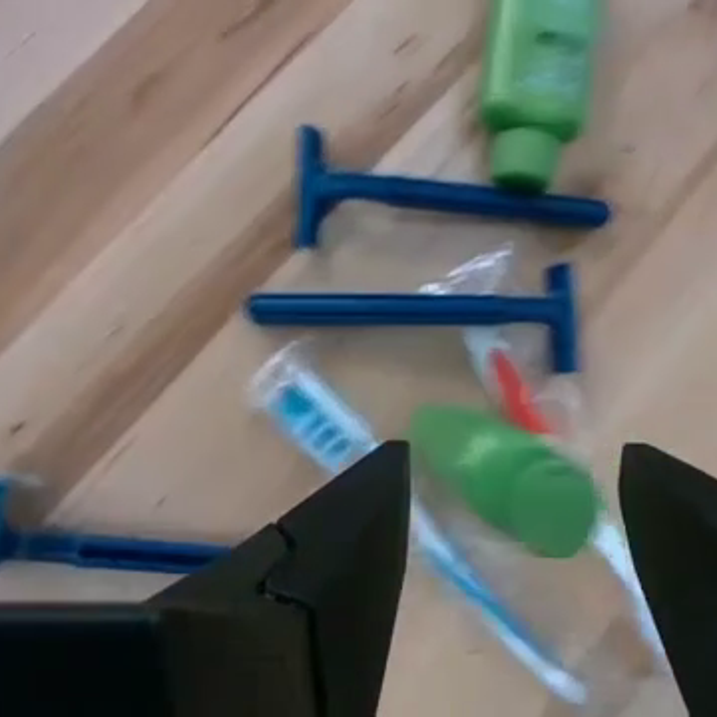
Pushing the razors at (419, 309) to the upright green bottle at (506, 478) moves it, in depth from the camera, closer
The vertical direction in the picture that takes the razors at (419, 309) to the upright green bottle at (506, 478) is down.
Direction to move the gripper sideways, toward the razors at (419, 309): left.
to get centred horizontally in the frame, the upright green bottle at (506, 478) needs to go left.
